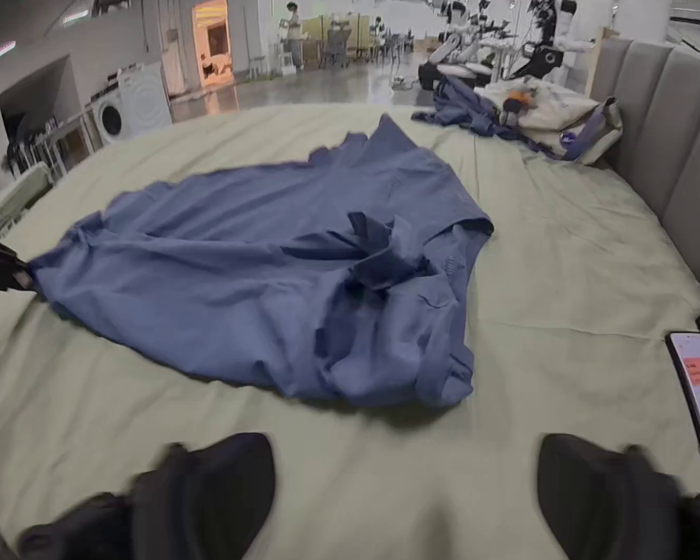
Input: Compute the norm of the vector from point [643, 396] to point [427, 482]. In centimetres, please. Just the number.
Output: 20.4
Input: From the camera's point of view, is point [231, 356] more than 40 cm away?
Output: no
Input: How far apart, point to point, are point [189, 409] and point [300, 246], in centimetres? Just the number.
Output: 17.2
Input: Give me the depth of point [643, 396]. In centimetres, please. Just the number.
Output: 15.3
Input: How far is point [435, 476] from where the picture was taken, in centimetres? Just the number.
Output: 15.1
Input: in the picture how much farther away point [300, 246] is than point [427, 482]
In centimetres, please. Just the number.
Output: 13.6
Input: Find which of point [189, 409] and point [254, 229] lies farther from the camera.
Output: point [254, 229]
